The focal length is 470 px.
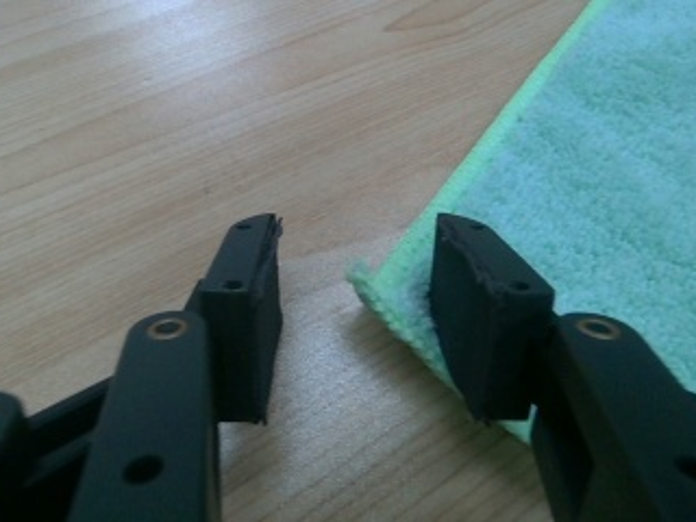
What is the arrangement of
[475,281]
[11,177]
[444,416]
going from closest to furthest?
[475,281]
[444,416]
[11,177]

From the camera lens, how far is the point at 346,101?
0.468 feet

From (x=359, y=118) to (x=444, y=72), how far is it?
3.5cm

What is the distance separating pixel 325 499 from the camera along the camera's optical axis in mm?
91

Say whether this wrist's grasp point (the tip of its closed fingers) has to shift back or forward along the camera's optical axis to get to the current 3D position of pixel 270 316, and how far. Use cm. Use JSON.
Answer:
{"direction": "back", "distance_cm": 2.6}

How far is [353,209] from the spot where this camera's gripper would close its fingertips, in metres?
0.020

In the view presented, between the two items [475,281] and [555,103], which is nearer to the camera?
[475,281]

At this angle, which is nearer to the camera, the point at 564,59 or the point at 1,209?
the point at 1,209

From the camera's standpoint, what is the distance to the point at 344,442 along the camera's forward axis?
0.317ft

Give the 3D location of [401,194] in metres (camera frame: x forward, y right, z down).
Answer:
(0.127, 0.014, -0.018)

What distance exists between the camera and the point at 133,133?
0.432 feet

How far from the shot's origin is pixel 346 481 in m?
0.093

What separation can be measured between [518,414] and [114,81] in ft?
0.468

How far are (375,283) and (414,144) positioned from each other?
4.8 centimetres

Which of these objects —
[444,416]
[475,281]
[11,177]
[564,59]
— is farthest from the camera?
[564,59]

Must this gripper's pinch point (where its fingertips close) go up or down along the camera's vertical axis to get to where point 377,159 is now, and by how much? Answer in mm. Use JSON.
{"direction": "up", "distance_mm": 30}

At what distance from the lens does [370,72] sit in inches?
5.88

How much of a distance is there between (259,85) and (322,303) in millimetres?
75

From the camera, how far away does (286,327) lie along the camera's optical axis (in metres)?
0.108

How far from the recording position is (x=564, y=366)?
0.067 m

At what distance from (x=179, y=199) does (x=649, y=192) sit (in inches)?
4.66

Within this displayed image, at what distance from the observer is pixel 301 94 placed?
5.62 inches

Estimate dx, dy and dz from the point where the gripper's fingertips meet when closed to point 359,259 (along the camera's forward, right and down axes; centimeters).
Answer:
(0.4, -0.2, -0.2)

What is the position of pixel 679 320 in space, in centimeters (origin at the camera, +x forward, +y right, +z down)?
(10.2, 7.0, 1.3)

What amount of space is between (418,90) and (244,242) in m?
0.087

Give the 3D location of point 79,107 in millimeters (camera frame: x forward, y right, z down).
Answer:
(135, -80, -45)

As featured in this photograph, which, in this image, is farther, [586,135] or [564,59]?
[564,59]
